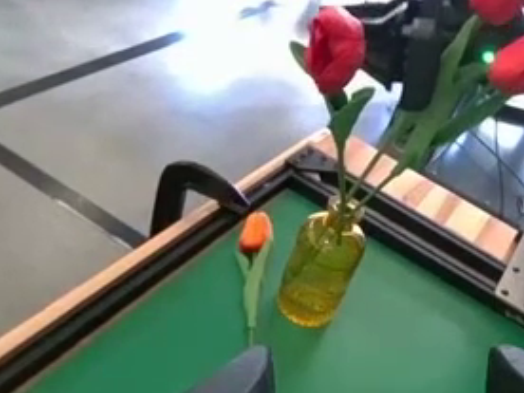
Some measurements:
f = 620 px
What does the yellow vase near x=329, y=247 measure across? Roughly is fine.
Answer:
0.06 metres.
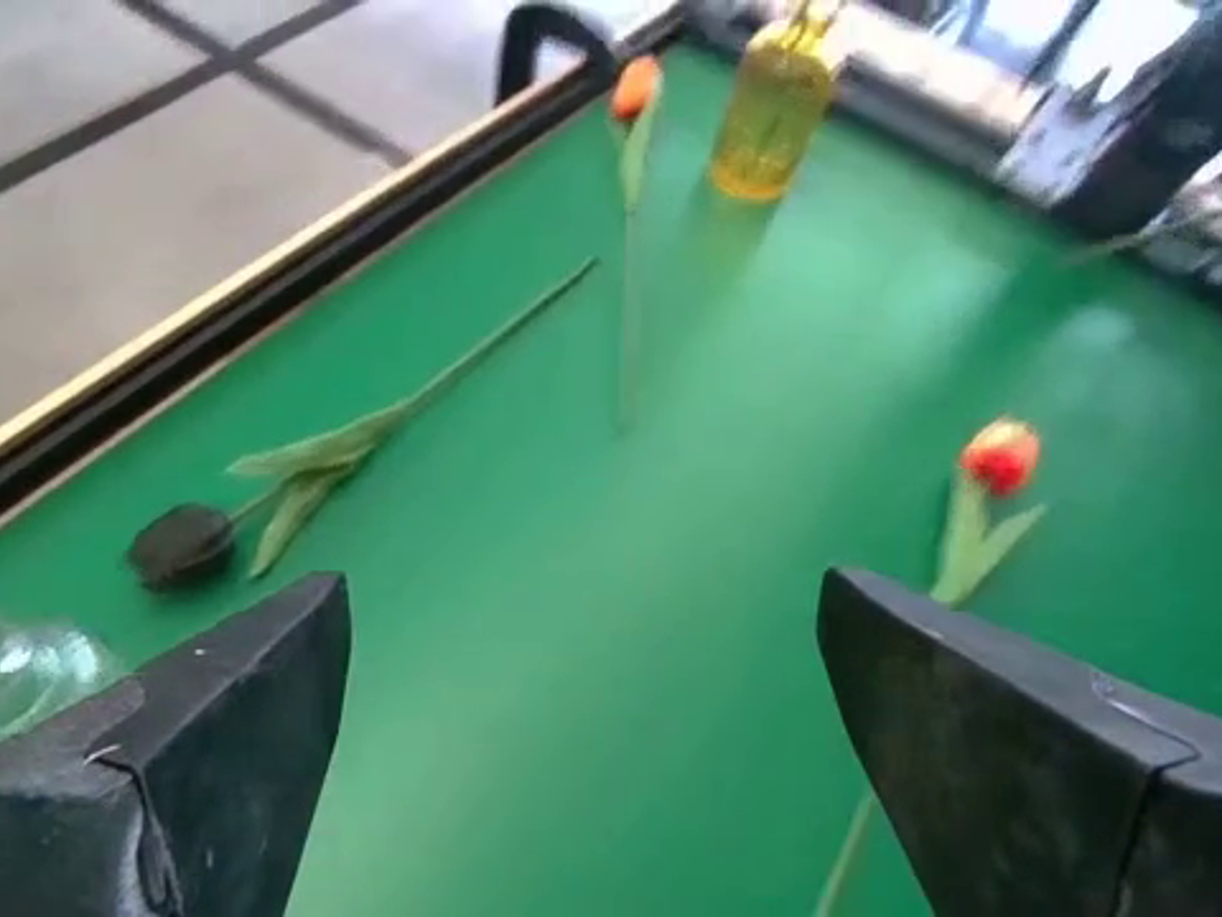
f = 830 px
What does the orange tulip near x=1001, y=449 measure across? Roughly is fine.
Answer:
0.04 metres.
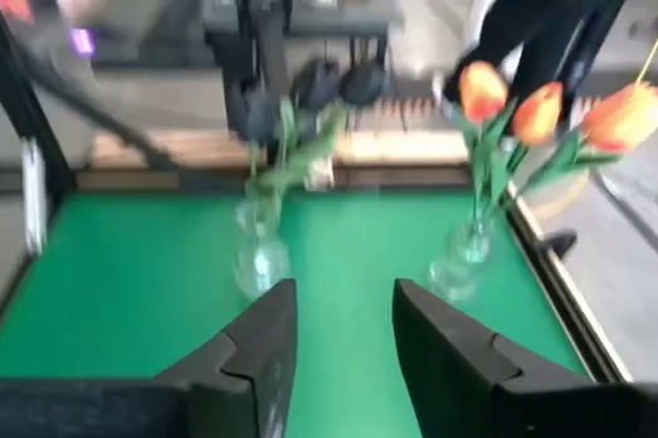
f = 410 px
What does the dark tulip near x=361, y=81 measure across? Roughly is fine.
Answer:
0.04 metres.
